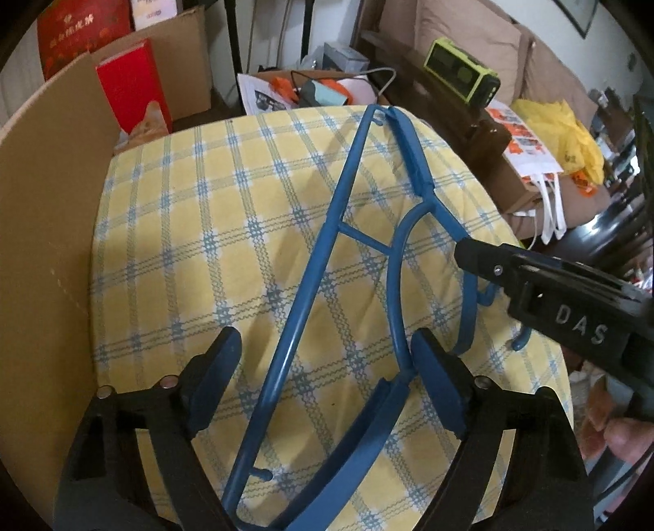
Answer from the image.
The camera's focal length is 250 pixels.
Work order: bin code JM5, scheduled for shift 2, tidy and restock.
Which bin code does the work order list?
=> JM5
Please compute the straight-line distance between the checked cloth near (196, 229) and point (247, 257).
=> It comes to 4.1cm.
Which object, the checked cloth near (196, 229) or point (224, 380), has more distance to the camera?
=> The checked cloth near (196, 229) is the more distant one.
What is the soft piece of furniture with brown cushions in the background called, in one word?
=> Sofa
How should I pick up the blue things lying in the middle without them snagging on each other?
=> Lift slowly and untangle them first.
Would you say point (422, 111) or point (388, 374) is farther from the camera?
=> I think point (422, 111).
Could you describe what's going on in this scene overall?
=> A dark gripper reaches over a surface covered in yellow and blue plaid fabric, where blue plastic hangers are lying. Cardboard and red boxes stand to the left, and a brown sofa with a yellow bag on it is in the background. Someone's fingers are visible at the right edge.
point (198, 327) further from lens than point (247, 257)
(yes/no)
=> No
